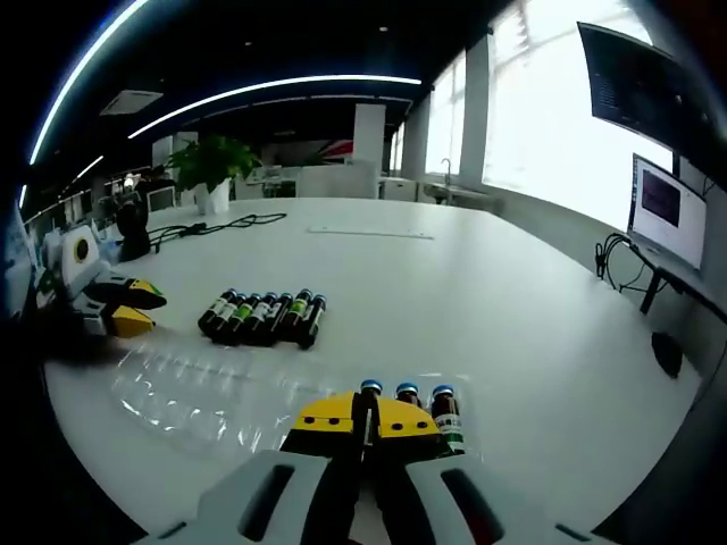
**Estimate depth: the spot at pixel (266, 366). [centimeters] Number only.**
17.7

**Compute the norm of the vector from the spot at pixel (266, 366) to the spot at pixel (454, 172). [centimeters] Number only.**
311.0

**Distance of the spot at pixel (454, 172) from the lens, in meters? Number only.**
2.702

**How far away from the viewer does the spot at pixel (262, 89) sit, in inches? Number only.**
127.6

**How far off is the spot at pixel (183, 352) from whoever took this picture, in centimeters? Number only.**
16.8

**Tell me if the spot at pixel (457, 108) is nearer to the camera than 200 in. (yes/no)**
Yes.

